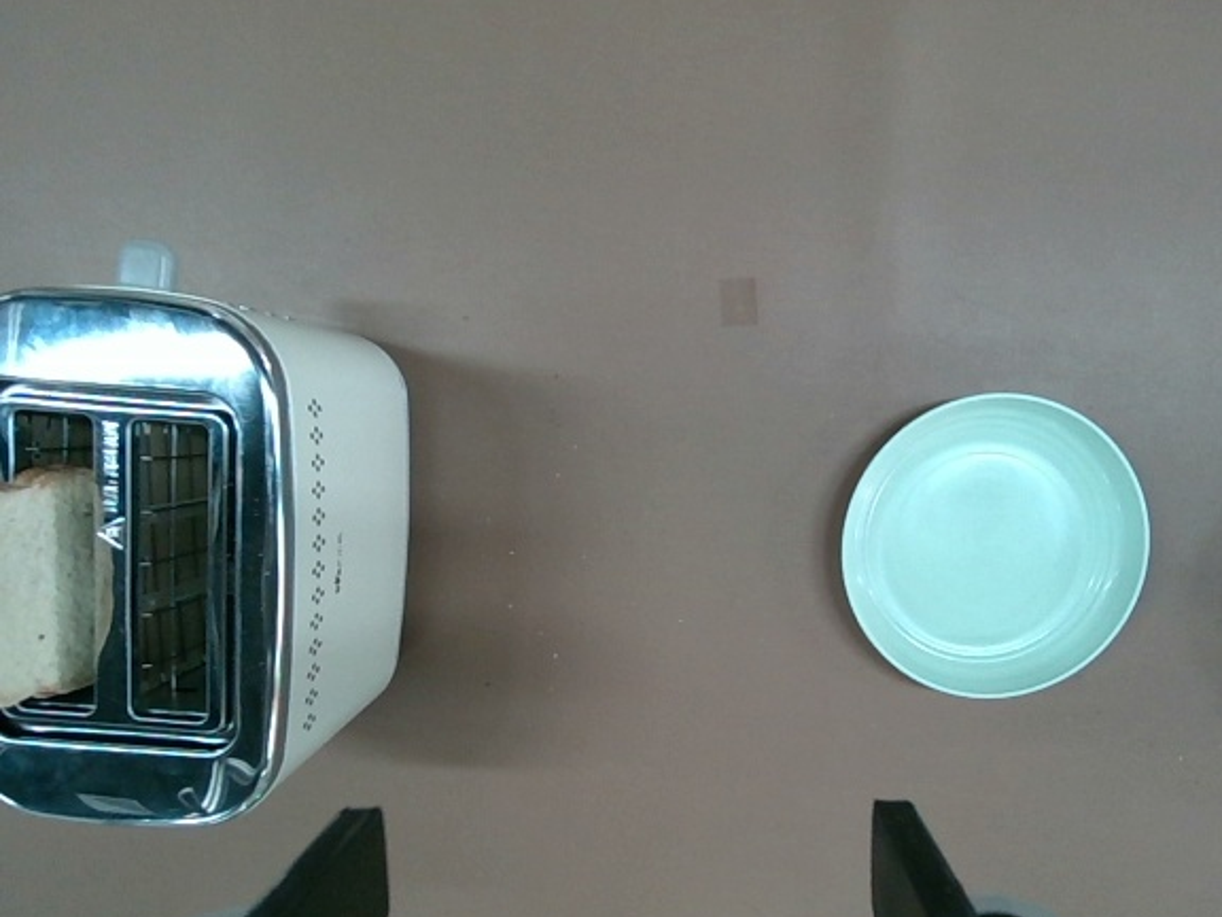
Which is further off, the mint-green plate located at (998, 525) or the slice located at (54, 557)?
mint-green plate

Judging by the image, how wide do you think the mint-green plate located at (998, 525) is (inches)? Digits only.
7.9

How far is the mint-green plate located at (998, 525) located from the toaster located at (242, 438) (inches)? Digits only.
17.4

